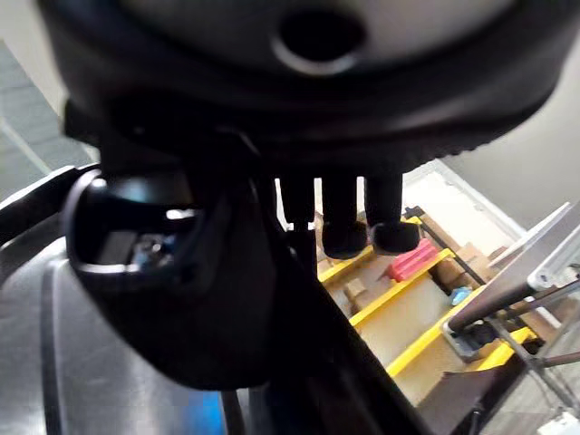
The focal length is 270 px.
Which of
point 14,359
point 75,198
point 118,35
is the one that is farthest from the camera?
point 14,359

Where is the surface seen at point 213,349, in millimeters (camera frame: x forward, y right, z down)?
(70, -21, 32)

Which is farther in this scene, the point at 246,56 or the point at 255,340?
the point at 255,340

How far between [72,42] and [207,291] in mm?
53

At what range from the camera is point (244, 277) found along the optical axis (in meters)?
0.07

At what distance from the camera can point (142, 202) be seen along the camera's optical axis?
0.07m

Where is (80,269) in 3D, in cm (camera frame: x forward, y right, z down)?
(6.0, -4.8, 1.0)

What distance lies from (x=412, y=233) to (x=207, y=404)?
116 mm

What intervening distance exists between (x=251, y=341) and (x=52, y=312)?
0.10m

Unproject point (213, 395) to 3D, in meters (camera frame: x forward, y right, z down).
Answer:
(0.112, -0.034, 0.070)

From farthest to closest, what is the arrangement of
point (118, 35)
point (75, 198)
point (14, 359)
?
point (14, 359), point (75, 198), point (118, 35)

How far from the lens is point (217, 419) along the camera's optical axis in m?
0.11

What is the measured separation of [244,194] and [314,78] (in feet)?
0.10

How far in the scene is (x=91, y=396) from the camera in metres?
0.13

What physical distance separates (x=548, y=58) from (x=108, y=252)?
0.10m

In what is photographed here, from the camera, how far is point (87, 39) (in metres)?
0.04

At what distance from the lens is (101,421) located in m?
0.12

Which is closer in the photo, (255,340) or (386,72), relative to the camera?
(386,72)

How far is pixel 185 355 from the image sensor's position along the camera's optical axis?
0.227 feet

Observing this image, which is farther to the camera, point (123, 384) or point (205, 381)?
point (123, 384)

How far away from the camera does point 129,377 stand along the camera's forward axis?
0.417ft

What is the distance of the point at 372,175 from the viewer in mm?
77
